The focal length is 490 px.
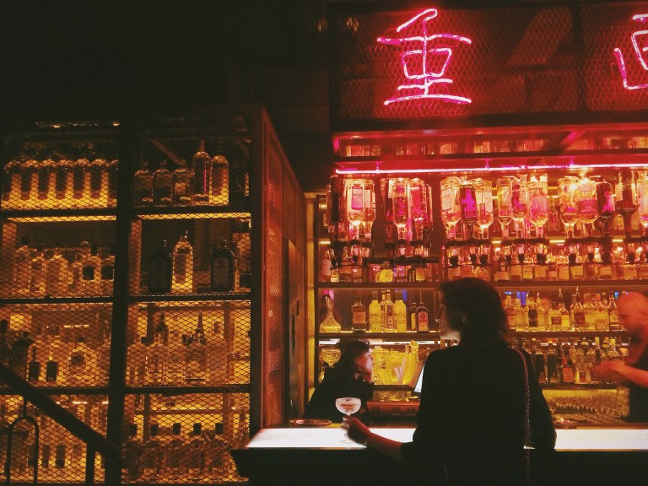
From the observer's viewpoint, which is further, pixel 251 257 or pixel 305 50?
pixel 305 50

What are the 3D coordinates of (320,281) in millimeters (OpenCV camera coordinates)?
(-38, 381, 4832)

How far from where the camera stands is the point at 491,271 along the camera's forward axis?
4.69 metres

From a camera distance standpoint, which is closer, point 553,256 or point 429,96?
point 429,96

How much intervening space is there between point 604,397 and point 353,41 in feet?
12.2

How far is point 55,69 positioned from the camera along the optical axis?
3080mm

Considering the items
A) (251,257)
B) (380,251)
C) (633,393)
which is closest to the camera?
(251,257)

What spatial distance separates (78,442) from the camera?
2.85 m

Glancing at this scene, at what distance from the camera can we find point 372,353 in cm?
463

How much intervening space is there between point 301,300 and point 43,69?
2.68 metres

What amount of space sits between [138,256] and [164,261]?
0.74 feet

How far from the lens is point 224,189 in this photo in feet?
9.86

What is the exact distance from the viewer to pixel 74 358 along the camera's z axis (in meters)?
2.95

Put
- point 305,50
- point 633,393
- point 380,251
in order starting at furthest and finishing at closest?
point 380,251, point 305,50, point 633,393

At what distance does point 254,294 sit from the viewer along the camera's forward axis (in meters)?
2.71

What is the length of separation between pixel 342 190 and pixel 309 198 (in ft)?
6.70

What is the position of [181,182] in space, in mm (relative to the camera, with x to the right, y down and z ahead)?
(-880, -373, 3016)

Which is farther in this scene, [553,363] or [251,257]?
[553,363]

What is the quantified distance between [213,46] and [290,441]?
2.53 meters

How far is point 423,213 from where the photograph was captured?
119 inches

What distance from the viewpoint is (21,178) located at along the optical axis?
308 centimetres

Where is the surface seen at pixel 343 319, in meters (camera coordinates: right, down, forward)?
(0.20, 0.77, 4.93)

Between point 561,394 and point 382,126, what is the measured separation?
10.7ft
